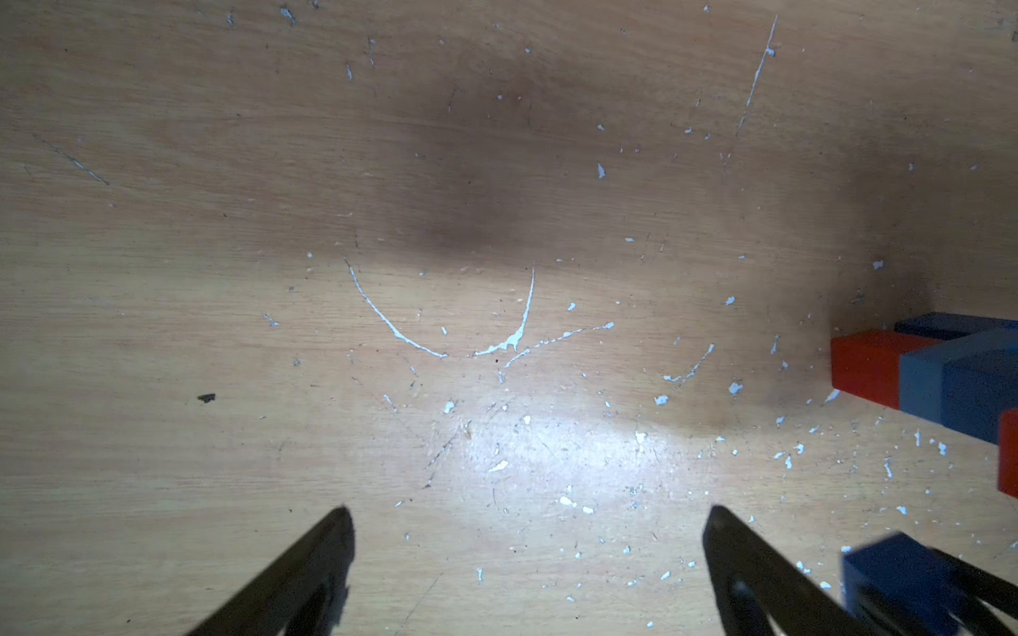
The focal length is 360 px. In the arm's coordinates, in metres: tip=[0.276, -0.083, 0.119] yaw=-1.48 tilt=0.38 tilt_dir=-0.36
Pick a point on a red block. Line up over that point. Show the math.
Red block: at (864, 354)
Where the gripper would land: (482, 384)
Gap right in the image ~ 0.230 m
Gap up in the image ~ 0.013 m
Image right, in the arm's axes = (cos(yaw), sin(yaw)) = (cos(-1.48), sin(-1.48)) = (0.091, -0.996)
Image up, in the arm's axes = (-sin(yaw), cos(yaw)) = (0.996, 0.091)
Move = gap right * image right + gap up * image up = 0.230 * (0.091, -0.996) + 0.013 * (0.996, 0.091) = (0.034, -0.228) m
Target = tip + move = (0.276, -0.083) + (0.034, -0.228) = (0.310, -0.311) m
Distance to move = sqrt(0.034**2 + (-0.228)**2) = 0.231 m
Lined up already (within 0.02 m)? 0.231 >= 0.02, so no
